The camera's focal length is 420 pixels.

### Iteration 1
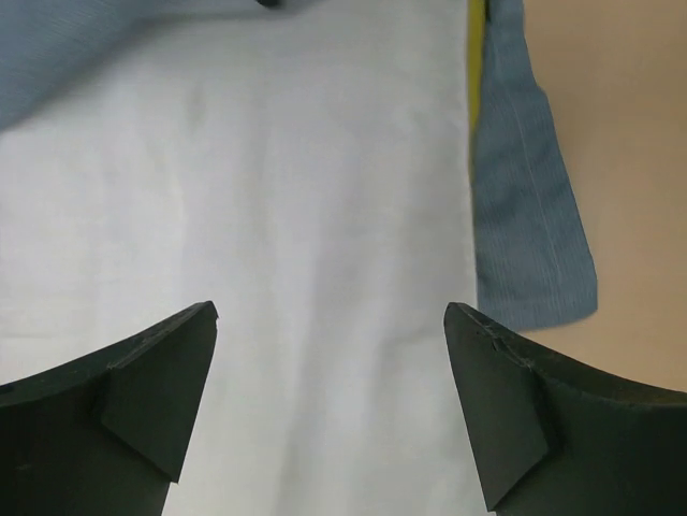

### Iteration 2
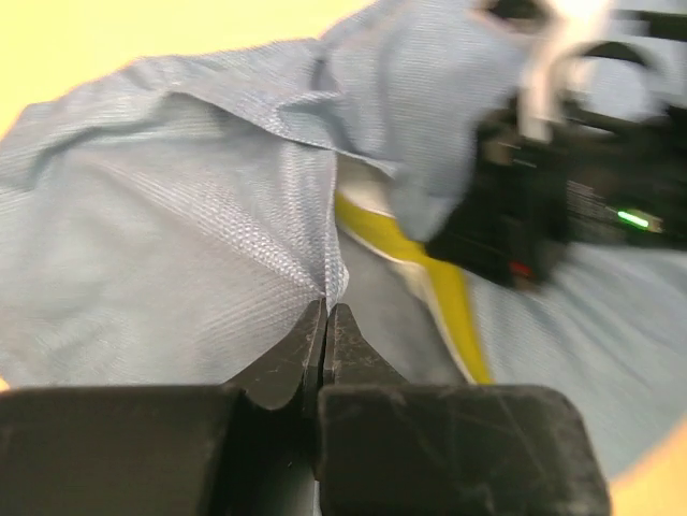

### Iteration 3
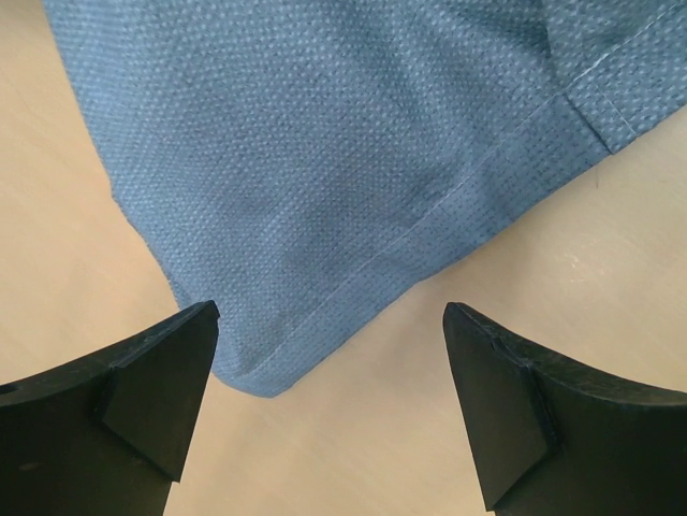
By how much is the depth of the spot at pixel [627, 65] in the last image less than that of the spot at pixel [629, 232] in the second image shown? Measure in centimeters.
7.7
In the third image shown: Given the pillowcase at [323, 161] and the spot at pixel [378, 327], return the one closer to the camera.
pillowcase at [323, 161]
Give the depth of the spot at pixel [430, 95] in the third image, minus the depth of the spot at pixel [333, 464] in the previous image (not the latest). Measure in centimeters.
10.1
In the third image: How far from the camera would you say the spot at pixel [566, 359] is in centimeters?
9.2
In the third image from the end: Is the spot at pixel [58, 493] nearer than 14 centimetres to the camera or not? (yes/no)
yes
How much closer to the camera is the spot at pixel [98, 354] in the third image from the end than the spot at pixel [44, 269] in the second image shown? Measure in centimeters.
14.0
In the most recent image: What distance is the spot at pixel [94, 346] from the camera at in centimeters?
27.5
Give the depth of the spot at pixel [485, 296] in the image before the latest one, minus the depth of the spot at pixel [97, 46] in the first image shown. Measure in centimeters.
-5.1
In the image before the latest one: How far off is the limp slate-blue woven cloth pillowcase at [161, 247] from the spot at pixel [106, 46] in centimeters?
19.0
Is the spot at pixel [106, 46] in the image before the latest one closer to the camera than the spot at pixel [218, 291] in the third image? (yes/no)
no
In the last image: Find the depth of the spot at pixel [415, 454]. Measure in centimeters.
21.5
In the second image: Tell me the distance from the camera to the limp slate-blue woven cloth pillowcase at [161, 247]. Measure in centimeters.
23.0
